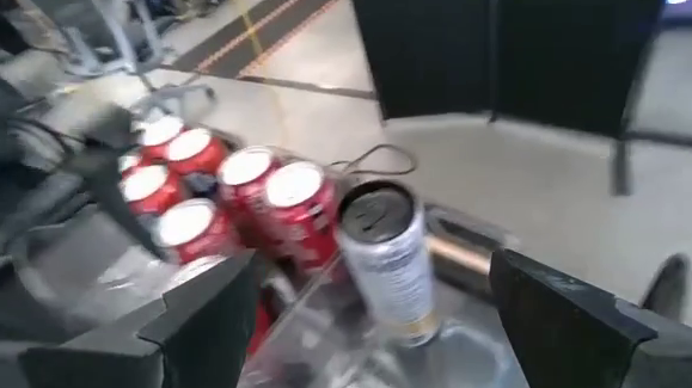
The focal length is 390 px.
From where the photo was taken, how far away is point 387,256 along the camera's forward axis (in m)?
0.246

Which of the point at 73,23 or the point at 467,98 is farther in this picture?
the point at 73,23

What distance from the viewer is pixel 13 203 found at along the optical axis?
0.222 metres

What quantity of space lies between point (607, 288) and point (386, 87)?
1211 mm

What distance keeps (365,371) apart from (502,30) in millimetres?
1498

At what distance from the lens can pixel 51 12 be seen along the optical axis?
7.230 feet

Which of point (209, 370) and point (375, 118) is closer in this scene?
point (209, 370)

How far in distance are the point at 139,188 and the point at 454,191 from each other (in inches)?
53.50

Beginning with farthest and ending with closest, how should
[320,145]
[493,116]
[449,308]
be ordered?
[320,145] → [493,116] → [449,308]

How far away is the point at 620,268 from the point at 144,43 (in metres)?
2.679

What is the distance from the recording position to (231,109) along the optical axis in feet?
8.666

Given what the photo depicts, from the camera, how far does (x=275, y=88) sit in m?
2.668

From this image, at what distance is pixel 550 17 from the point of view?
4.411 ft

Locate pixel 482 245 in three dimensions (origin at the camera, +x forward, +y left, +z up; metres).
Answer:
(0.371, -0.129, -0.049)

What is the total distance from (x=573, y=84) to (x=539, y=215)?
50.8 centimetres

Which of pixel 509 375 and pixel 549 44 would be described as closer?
pixel 509 375

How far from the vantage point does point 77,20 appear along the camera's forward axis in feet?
7.393

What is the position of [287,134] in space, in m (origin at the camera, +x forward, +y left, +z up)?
(2.231, 0.337, 0.342)

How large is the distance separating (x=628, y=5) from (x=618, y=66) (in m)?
0.200

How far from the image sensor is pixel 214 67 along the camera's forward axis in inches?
124.34

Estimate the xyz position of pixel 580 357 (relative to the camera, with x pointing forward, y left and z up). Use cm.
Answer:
(7.2, -4.4, -3.0)

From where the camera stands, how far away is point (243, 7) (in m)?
3.926

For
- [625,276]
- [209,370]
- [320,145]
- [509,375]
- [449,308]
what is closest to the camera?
[209,370]
